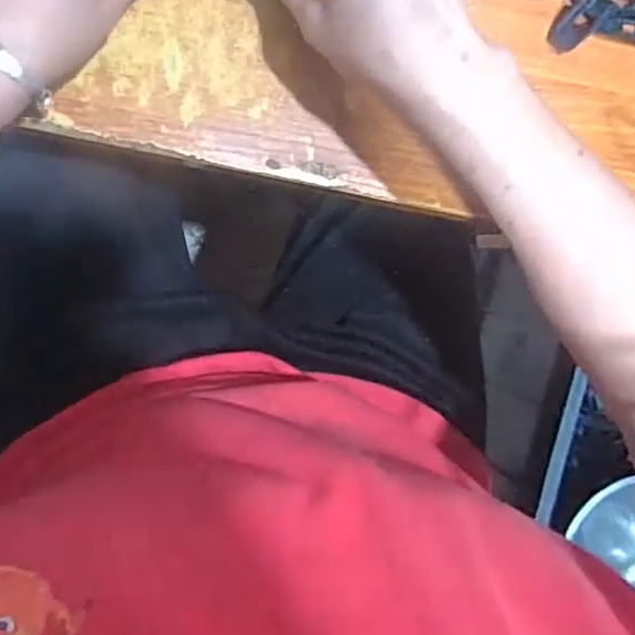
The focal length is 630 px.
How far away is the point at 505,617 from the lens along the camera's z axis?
23.9 centimetres

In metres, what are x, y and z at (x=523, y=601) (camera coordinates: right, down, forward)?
(0.070, 0.097, 0.250)

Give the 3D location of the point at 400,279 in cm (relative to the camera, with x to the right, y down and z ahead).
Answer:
(5.8, -3.0, 47.4)

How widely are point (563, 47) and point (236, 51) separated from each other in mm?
198

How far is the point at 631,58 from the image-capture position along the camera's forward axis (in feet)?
1.30

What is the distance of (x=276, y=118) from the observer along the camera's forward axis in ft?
1.16

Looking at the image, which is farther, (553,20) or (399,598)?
(553,20)

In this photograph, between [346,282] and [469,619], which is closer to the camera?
[469,619]

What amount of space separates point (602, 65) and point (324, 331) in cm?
25.2

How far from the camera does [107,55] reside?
0.33 m

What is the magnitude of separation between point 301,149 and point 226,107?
0.162ft

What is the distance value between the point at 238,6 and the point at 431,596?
303 millimetres

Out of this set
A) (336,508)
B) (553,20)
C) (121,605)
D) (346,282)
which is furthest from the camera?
(346,282)

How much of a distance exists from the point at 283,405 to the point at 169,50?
223mm

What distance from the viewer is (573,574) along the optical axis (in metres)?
0.27

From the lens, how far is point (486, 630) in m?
0.23

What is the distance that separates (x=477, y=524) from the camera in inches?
11.07

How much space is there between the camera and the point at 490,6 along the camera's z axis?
0.37 metres

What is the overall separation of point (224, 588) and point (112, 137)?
232mm

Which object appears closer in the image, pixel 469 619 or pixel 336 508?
pixel 469 619

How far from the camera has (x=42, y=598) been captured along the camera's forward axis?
0.22 m

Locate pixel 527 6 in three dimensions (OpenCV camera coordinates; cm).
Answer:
(12.5, -18.9, 38.0)

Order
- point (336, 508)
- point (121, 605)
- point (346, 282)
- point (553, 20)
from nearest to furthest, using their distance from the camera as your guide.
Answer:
point (121, 605)
point (336, 508)
point (553, 20)
point (346, 282)
